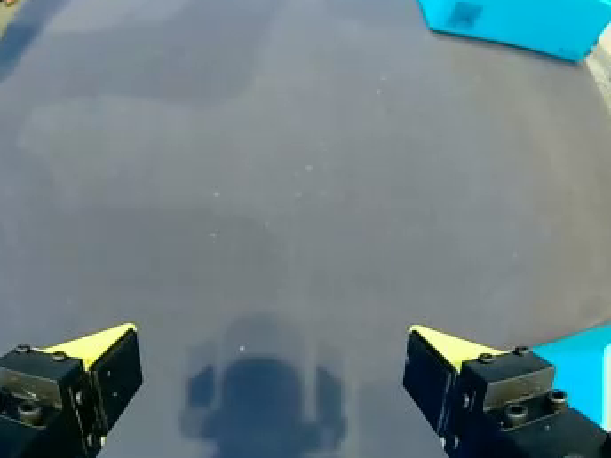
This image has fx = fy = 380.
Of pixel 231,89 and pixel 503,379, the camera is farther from pixel 231,89.
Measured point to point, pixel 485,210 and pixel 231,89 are 30.0cm apart.
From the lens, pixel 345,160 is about 36.3cm away.
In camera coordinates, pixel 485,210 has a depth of 36.3cm.
